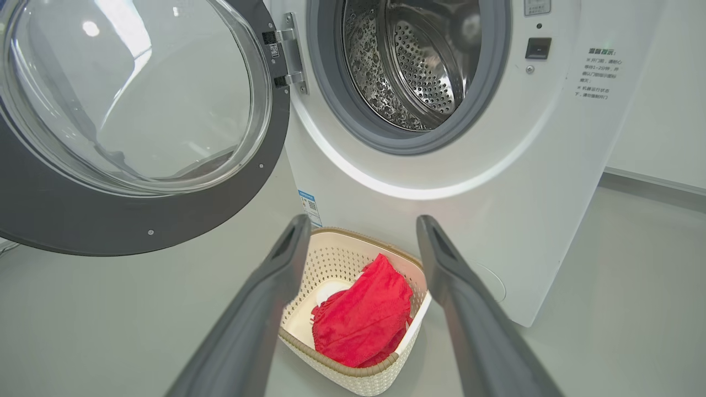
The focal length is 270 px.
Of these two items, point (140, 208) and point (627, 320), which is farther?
point (627, 320)

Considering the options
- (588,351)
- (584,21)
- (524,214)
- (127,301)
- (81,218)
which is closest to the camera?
(584,21)

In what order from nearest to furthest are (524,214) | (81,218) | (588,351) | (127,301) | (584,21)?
(584,21) < (81,218) < (524,214) < (588,351) < (127,301)

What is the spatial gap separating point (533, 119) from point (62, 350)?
987mm

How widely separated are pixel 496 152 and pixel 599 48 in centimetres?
14.6

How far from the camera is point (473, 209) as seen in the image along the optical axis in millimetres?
416

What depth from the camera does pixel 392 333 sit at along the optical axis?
1.425 ft

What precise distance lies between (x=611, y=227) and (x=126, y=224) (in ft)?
3.366

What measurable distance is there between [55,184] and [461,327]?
1.317 ft

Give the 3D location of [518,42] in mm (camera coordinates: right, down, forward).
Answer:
(184, -198, 290)

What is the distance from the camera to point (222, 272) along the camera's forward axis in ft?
2.358

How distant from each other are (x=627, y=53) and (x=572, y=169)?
121 mm

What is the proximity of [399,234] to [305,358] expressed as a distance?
283 mm

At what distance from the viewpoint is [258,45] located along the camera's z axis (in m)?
0.422

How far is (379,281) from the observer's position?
1.558 feet

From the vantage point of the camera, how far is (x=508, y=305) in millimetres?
479

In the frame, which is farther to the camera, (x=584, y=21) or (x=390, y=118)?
(x=390, y=118)

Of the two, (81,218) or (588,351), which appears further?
(588,351)

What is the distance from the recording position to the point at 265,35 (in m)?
0.429

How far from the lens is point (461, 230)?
45.2 cm

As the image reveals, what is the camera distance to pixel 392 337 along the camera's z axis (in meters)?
0.434

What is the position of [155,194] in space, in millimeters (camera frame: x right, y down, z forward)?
(-259, -34, 352)

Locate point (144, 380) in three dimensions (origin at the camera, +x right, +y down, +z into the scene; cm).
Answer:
(-39.5, 30.4, 49.9)
